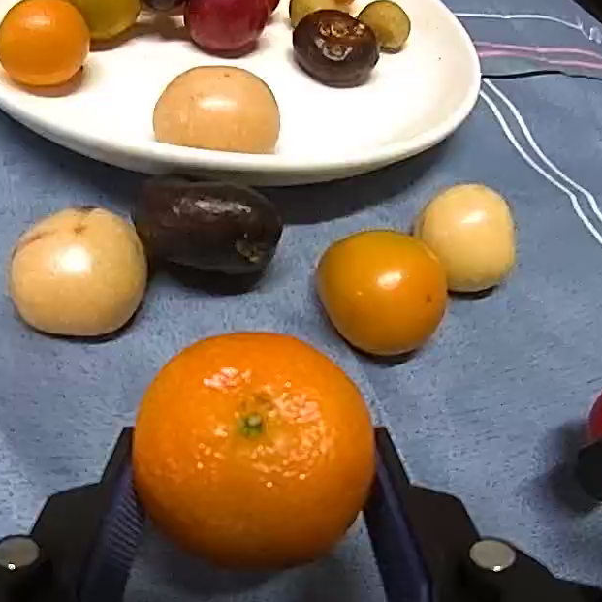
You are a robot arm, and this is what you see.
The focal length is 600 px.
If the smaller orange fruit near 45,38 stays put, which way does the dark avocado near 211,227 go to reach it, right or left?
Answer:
left
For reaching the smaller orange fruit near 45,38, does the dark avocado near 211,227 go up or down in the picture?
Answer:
up
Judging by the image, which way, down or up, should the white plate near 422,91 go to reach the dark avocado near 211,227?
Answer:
down
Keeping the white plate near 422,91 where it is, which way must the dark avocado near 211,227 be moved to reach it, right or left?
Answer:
right
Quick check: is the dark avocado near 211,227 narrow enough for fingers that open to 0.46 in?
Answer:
nope
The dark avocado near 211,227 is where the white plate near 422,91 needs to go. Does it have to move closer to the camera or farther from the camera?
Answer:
closer
